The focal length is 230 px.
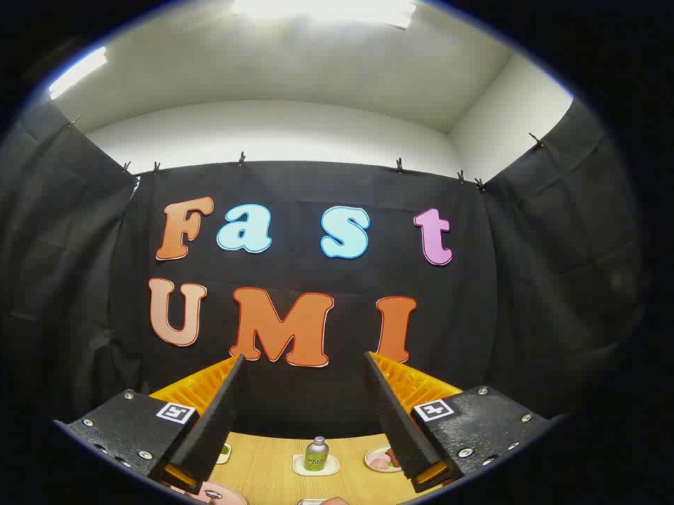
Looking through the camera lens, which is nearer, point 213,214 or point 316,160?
point 213,214

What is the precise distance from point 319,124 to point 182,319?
1.928 meters

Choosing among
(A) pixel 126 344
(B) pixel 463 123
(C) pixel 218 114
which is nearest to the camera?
(A) pixel 126 344

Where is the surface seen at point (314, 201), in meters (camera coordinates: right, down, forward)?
(-0.086, -0.238, 0.914)

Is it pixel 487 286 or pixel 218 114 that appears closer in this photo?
pixel 487 286

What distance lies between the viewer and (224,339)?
2.300 feet

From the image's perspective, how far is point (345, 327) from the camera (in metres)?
0.739

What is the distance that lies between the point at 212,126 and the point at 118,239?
1333 millimetres

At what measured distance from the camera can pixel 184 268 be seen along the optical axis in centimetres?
78.9

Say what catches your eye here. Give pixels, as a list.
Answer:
- wooden table [273, 470]
- pale square coaster [331, 466]
- pink plate [229, 497]
- small dish [383, 459]

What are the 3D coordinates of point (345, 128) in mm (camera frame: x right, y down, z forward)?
(111, -1266, 1766)

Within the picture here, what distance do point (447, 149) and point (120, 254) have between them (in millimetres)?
2871

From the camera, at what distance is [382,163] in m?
1.167

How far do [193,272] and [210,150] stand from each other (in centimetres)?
117.8

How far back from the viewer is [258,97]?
1734 millimetres

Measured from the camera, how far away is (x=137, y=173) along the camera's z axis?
1123 mm

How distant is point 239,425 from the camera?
1.878ft

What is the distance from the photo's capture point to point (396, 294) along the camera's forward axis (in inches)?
30.77
